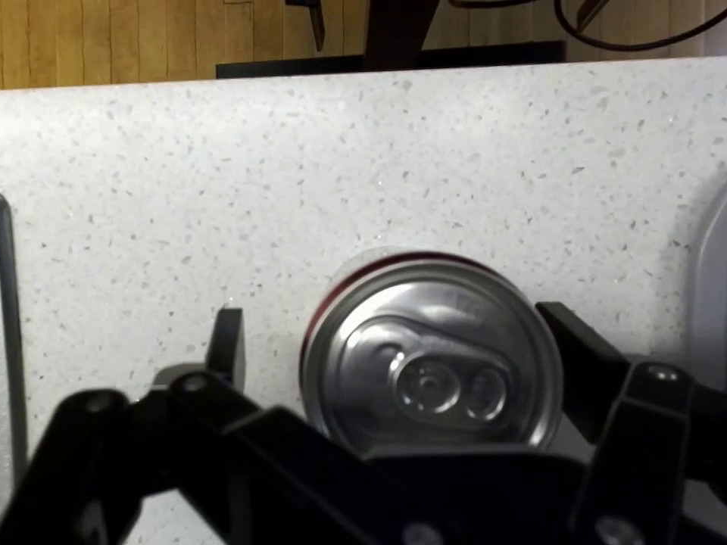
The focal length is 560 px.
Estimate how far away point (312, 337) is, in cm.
12.4
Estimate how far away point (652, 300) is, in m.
0.207
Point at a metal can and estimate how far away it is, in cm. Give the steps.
Location: (432, 364)
Edge pixels: (300, 356), (554, 344)
Size in the image = sqrt((554 - 300)**2 + (356 - 344)**2) = 254 px
Real size ~ 5.5 cm
Distance from the camera = focal length * real size / size in the image = 560 * 5.5 / 254 = 12.1 cm
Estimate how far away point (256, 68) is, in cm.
98.6
